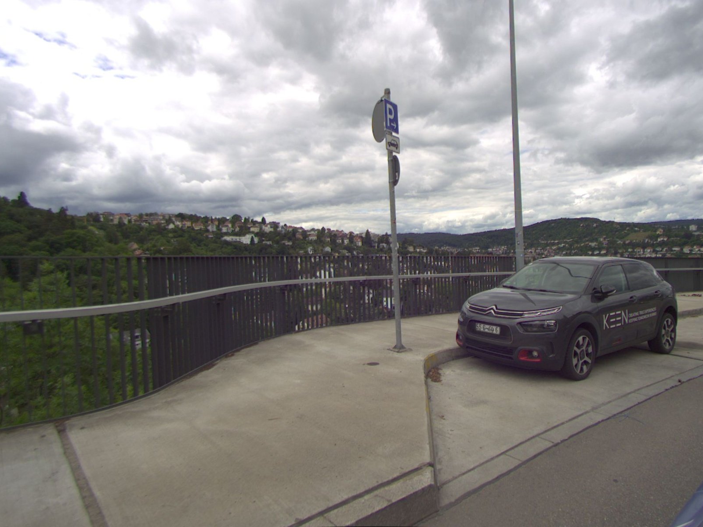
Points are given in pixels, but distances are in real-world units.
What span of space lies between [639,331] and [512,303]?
2265mm

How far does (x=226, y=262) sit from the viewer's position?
19.9ft

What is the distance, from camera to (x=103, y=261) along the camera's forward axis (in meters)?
3.82

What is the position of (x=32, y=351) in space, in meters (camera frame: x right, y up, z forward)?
(-5.75, -1.54, 8.20)

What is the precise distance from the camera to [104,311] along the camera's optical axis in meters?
3.79

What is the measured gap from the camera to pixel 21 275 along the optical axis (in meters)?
3.66

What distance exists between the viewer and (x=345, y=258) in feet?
27.8

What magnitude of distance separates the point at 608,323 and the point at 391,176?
341 cm

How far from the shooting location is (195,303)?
5190mm

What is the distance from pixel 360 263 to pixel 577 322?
4.47 meters

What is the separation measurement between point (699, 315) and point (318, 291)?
9813 mm

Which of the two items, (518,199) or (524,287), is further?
(518,199)

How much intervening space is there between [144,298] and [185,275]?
2.41 ft

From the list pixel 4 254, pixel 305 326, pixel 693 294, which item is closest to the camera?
pixel 4 254

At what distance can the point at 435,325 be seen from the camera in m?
8.06

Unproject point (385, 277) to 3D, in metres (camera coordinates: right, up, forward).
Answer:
(0.70, -0.27, 8.93)

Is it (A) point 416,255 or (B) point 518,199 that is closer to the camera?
(A) point 416,255

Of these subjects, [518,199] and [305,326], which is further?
[518,199]

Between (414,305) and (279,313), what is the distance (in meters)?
3.35

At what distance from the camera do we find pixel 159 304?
422cm

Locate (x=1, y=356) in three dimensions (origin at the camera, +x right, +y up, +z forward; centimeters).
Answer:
(-636, -163, 831)

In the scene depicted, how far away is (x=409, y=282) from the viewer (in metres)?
9.49

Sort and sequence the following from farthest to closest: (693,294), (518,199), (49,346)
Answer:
(693,294)
(518,199)
(49,346)
